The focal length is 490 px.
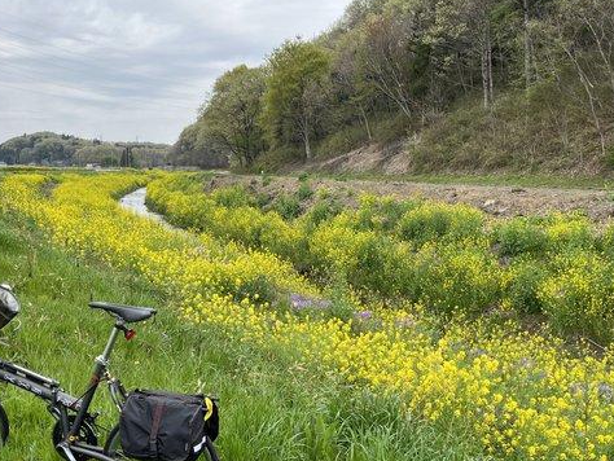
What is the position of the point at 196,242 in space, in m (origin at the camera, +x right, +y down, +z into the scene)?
(-3.44, 0.39, 14.87)

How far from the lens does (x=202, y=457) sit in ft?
9.84

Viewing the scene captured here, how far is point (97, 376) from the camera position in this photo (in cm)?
283

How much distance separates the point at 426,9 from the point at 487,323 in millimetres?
33339

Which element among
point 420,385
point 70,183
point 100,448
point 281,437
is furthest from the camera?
point 70,183

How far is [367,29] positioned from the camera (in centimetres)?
4211

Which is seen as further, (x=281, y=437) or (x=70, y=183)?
(x=70, y=183)

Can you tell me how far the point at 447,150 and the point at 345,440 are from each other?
29.0 meters

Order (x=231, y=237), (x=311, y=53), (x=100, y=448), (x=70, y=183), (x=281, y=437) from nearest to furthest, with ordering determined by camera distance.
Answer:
(x=100, y=448)
(x=281, y=437)
(x=231, y=237)
(x=70, y=183)
(x=311, y=53)

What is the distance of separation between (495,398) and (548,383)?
1.53 m

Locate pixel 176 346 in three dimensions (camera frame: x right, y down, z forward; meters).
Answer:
(-1.62, 1.44, 5.87)

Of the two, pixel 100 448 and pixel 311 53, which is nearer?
pixel 100 448

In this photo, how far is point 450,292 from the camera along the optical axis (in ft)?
34.1

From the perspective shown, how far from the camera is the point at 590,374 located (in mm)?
6557

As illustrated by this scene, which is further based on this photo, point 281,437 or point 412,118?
point 412,118

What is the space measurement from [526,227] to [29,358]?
35.9 ft

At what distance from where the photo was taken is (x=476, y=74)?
37.6 meters

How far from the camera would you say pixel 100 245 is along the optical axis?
12.5 m

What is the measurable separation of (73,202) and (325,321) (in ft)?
62.3

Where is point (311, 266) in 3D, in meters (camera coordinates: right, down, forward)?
(0.11, 1.05, 14.07)

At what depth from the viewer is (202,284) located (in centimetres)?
923

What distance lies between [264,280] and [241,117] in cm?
5801

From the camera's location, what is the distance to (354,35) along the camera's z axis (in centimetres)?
5198
